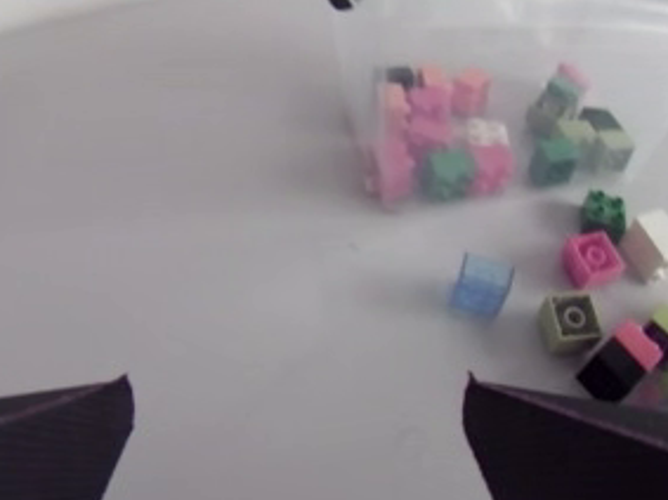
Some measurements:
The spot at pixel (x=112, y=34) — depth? About 0.547 m.
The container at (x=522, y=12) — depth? About 0.232 m.
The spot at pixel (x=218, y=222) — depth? About 0.369 m.
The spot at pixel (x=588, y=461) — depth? About 0.065 m.
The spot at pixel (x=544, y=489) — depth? About 0.074 m.
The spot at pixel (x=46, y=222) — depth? About 0.369 m.
